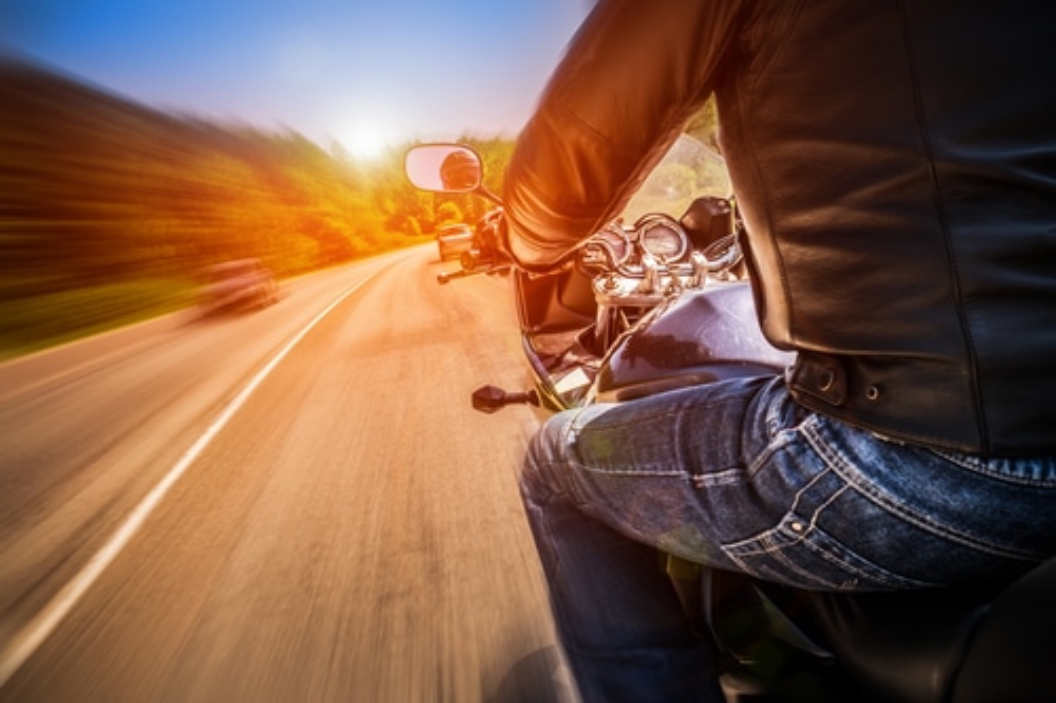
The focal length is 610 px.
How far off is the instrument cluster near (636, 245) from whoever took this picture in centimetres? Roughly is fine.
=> It's about 127 centimetres away.
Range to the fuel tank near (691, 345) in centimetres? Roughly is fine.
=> 90 centimetres.
